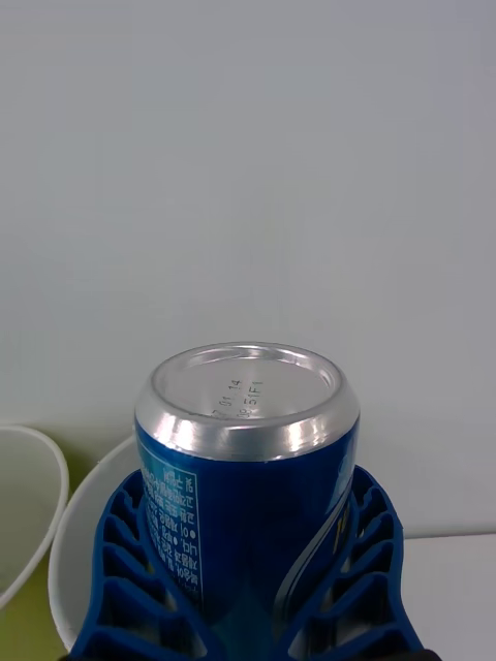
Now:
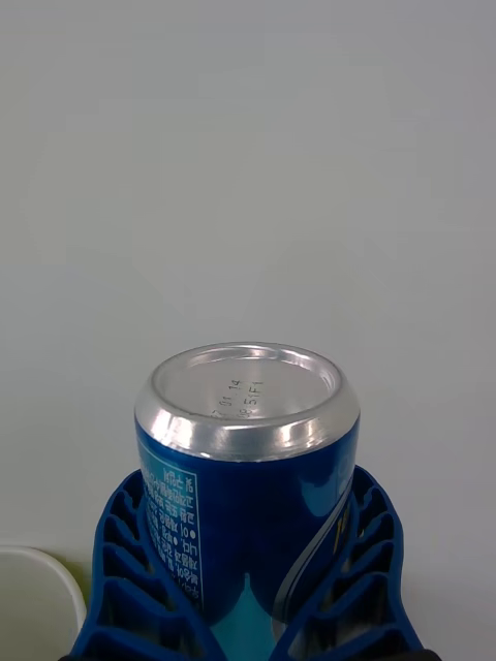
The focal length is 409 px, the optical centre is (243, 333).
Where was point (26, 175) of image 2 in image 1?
out of view
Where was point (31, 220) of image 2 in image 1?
out of view
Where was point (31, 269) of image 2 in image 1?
out of view
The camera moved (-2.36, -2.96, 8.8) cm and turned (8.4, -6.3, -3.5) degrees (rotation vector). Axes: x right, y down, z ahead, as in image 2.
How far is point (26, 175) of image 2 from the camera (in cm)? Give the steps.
Match in image 1: out of view, so can't triangulate
Depth by eye ≈ 24.7 cm
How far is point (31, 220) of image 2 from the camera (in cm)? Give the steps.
Match in image 1: out of view, so can't triangulate
Depth by eye ≈ 25.2 cm
